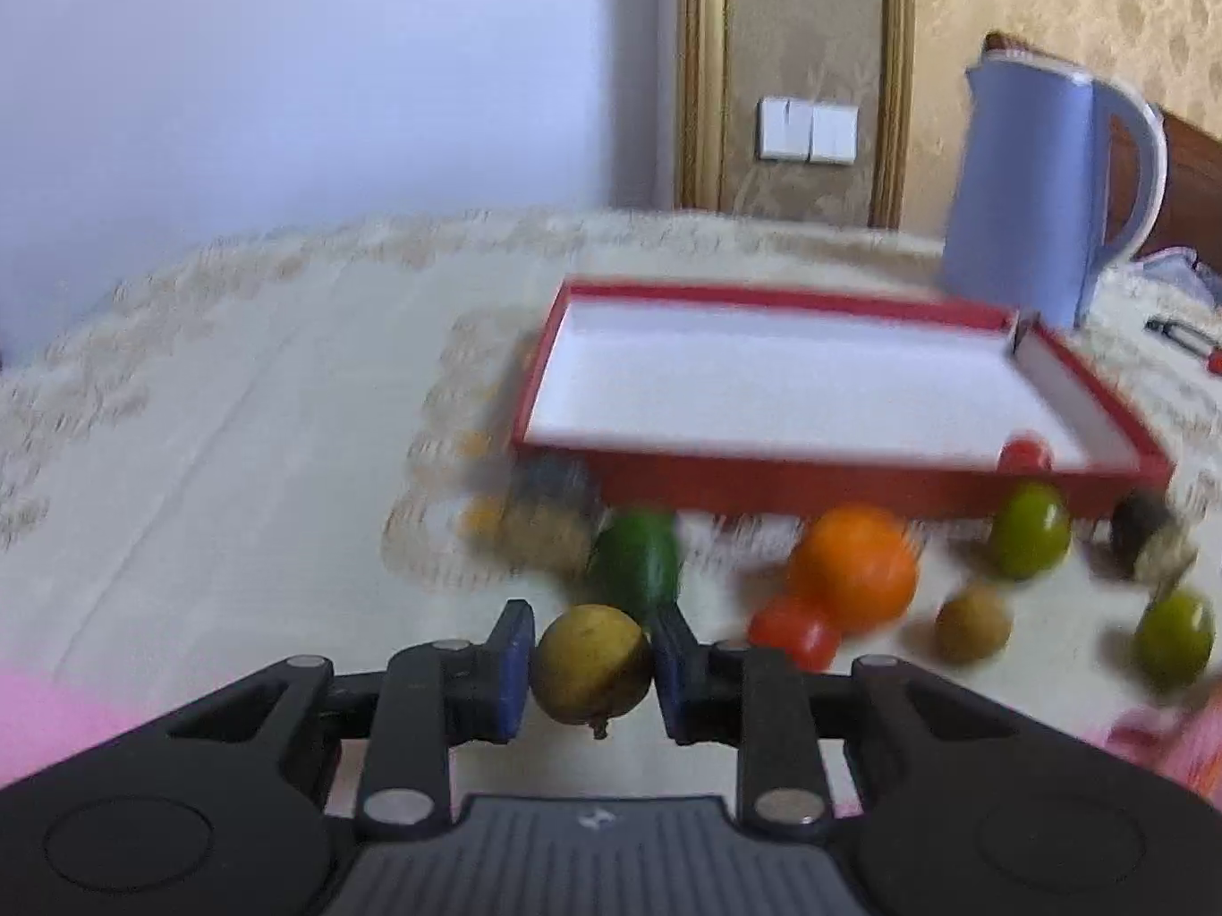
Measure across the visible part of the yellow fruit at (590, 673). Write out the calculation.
Actual size ≈ 2.5 cm
Endpoints: (569, 724), (617, 610)
Size in pixels = √((617 - 569)² + (724 - 610)²) = 124 px
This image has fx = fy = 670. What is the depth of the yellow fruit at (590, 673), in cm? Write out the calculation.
Depth = focal length · actual size / size in pixels = 670 · 2.5 / 124 = 13.5 cm
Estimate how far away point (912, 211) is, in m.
1.016
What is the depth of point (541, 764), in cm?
16.2
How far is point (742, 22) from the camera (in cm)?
79.5
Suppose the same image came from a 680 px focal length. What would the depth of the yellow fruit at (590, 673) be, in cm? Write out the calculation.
Depth = focal length · actual size / size in pixels = 680 · 2.5 / 124 = 13.7 cm
